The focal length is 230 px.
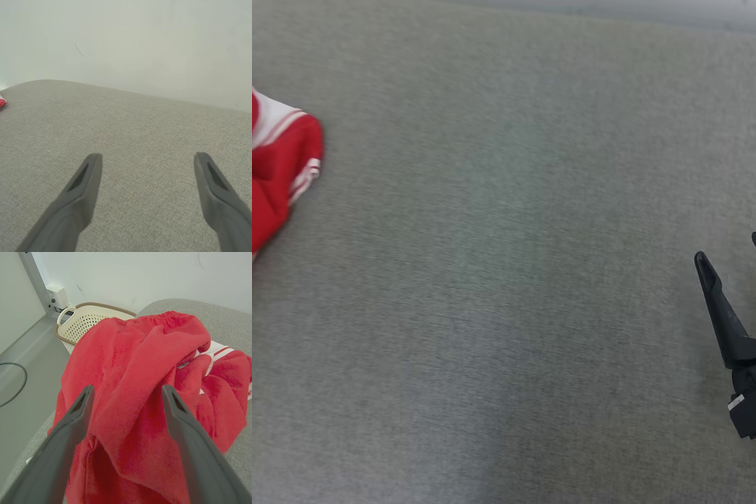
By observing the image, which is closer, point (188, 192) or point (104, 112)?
point (188, 192)

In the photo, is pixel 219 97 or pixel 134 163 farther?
pixel 219 97

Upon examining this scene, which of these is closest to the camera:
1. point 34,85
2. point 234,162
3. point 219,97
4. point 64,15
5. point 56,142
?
point 234,162

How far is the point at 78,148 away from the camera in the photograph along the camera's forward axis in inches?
10.51

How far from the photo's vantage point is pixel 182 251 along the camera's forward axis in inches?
5.86

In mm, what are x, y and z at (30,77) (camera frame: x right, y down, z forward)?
(-339, -172, 878)

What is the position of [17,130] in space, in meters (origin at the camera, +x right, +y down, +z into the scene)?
(-0.146, 0.007, 0.332)

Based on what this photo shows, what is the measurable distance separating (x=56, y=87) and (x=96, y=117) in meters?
0.201

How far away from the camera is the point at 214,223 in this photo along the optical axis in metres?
0.077

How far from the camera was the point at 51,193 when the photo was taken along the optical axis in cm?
21.5

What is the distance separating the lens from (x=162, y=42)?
487 mm

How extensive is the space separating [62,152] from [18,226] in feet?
0.298

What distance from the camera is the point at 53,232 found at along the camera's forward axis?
0.230ft

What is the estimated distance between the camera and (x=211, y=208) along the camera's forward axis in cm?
8.0

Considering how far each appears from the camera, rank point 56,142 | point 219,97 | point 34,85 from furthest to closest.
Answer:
point 34,85 → point 219,97 → point 56,142

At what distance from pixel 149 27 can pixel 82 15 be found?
0.628 feet

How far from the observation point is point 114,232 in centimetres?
17.0

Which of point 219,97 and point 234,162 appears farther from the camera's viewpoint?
point 219,97

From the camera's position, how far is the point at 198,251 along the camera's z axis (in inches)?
5.78

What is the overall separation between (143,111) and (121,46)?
0.283 metres

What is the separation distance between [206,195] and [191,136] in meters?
0.180

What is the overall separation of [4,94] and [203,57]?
405mm

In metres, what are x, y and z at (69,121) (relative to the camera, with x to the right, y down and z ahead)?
(-0.077, -0.005, 0.329)
